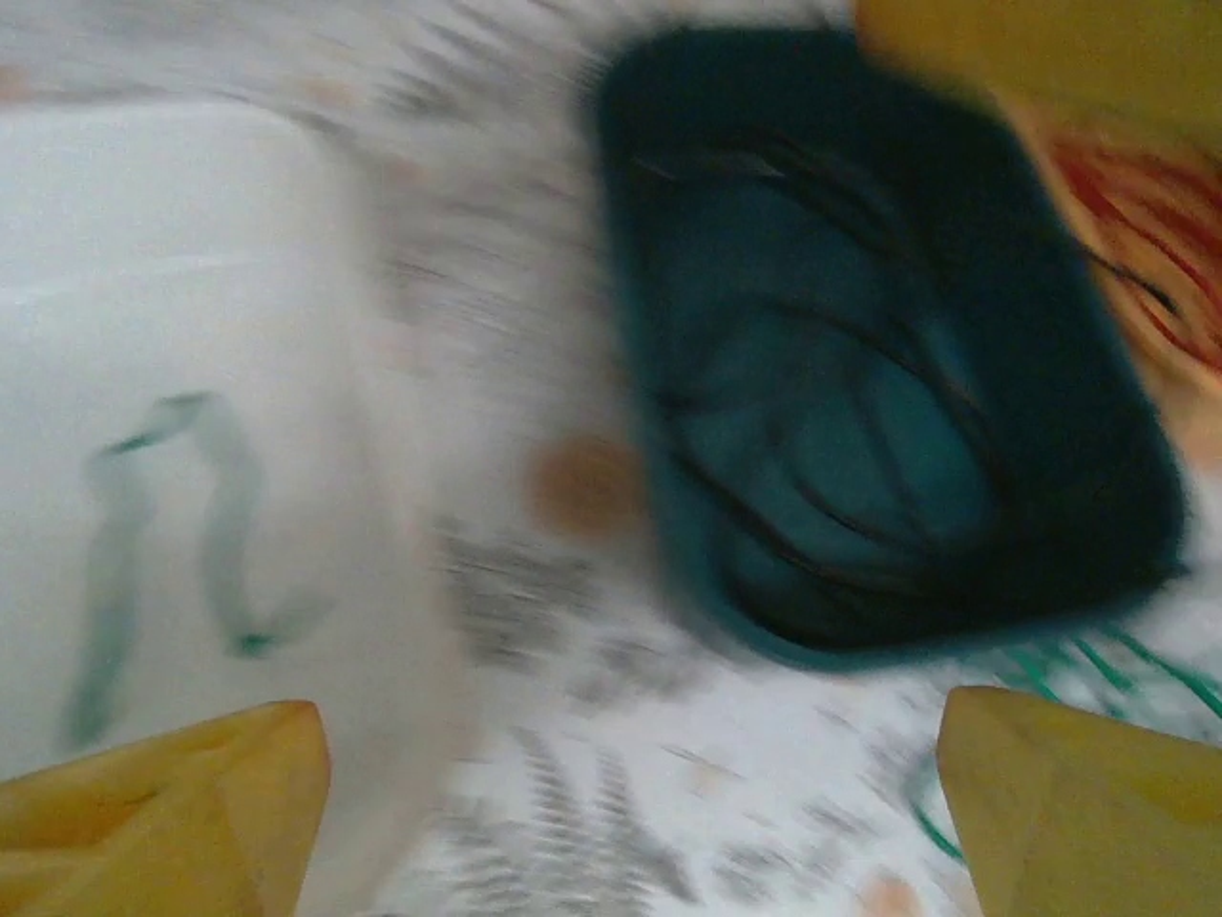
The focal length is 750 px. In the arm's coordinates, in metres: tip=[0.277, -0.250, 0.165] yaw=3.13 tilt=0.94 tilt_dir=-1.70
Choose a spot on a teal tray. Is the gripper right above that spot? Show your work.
Teal tray: at (650, 440)
Going straight down, the gripper lands at: (558, 797)
Gap right in the image ≈ 0.019 m
Gap up in the image ≈ 0.085 m
Image right, in the arm's axes = (cos(yaw), sin(yaw)) = (cos(3.13), sin(3.13)) = (-1.000, 0.012)
Image up, in the arm's axes = (-sin(yaw), cos(yaw)) = (-0.012, -1.000)
Move = gap right * image right + gap up * image up = 0.019 * (-1.000, 0.012) + 0.085 * (-0.012, -1.000) = (-0.020, -0.085) m
Goal = tip + move = (0.277, -0.250) + (-0.020, -0.085) = (0.257, -0.335) m
Distance to move = sqrt((-0.020)^2 + (-0.085)^2) = 0.087 m
Lined up (within 0.02 m)? 0.087 >= 0.02, so no
